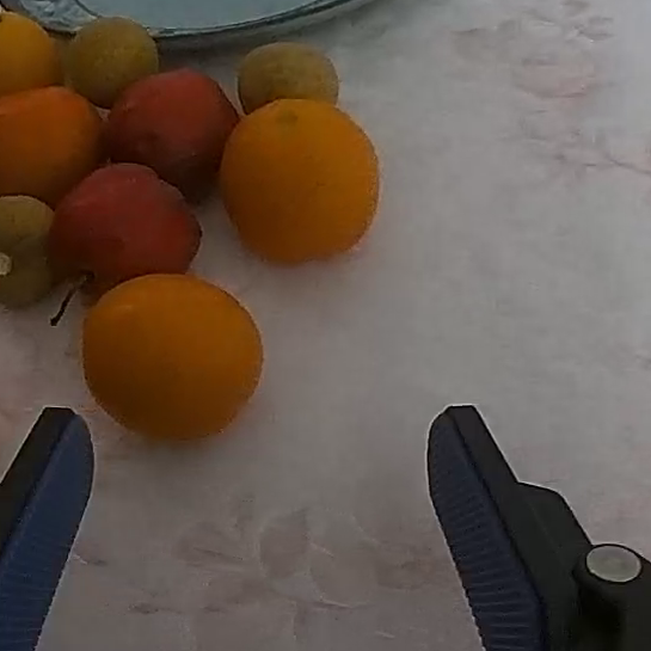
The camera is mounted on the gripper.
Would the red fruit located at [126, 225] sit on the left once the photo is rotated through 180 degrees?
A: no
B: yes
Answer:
A
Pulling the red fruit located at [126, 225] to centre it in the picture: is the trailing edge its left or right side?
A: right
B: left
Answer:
B
